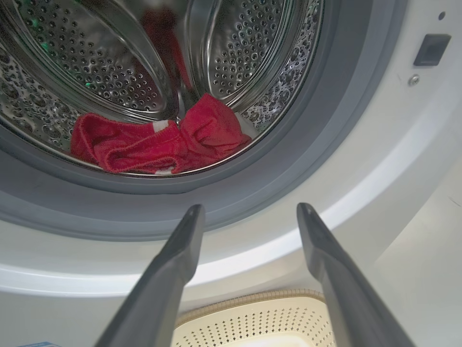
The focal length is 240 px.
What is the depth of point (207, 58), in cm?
43.5
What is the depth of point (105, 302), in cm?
24.6
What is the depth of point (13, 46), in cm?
32.4
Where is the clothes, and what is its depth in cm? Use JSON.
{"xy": [160, 141], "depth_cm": 25.1}
